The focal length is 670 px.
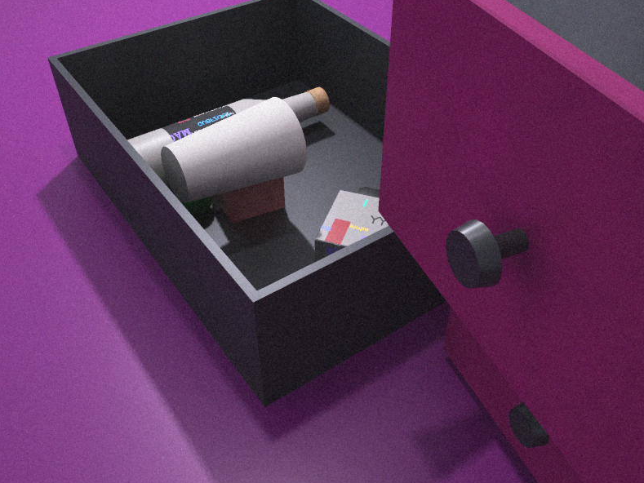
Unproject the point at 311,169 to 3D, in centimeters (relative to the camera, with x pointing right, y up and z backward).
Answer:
(-1.2, 7.8, -72.6)

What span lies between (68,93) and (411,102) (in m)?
0.443

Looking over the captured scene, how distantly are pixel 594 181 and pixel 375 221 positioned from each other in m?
0.400

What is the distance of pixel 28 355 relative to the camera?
54.8cm

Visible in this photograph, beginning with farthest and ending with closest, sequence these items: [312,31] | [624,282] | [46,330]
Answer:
[312,31]
[46,330]
[624,282]

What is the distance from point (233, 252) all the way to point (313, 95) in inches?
8.87

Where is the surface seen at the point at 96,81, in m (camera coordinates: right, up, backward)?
(-0.237, 0.169, -0.706)

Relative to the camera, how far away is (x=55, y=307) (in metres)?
0.586

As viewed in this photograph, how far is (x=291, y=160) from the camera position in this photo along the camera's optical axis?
0.599 meters

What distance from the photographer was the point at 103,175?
0.673m

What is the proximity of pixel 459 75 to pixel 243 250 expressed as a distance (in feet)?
1.265

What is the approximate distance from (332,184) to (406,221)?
34.1cm

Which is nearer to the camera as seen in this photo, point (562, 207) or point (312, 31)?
point (562, 207)

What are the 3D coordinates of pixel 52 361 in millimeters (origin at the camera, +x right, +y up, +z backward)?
(-218, -98, -543)

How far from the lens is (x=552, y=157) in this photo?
23.9 cm

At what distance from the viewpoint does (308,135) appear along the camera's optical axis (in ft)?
2.536

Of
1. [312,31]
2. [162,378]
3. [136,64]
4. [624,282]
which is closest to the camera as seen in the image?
[624,282]

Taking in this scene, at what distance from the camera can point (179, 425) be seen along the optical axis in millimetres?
500

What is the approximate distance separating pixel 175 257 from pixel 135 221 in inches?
4.02

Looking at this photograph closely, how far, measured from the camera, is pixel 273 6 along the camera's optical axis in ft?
2.566

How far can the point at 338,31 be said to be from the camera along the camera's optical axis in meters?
0.749

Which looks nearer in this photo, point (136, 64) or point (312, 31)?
point (136, 64)

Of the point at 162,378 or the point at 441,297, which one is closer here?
the point at 162,378
